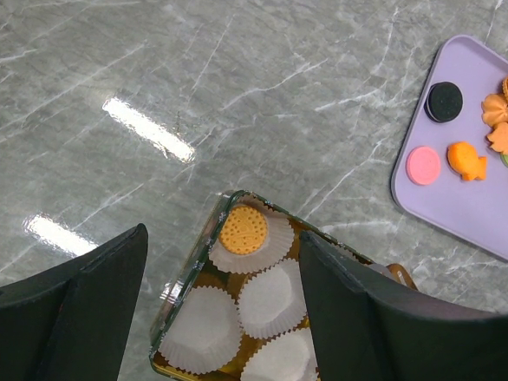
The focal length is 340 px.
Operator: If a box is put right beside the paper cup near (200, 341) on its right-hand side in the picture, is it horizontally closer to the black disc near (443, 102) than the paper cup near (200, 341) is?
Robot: yes
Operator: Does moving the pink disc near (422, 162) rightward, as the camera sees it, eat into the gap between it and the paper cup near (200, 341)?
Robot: no
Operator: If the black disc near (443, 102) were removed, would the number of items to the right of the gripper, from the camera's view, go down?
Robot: yes
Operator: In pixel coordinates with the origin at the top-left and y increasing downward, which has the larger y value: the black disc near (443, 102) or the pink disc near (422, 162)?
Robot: the pink disc
